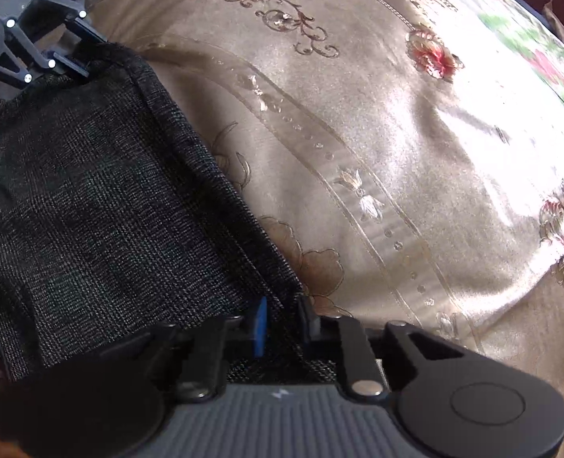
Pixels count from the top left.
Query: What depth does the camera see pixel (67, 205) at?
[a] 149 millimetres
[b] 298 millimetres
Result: a
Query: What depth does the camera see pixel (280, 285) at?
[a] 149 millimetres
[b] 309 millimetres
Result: a
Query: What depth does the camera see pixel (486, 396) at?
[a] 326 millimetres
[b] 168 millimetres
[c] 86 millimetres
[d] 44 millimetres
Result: d
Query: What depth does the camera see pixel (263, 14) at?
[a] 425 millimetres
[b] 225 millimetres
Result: b
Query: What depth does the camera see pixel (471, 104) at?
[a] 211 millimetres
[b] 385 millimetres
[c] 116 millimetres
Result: a
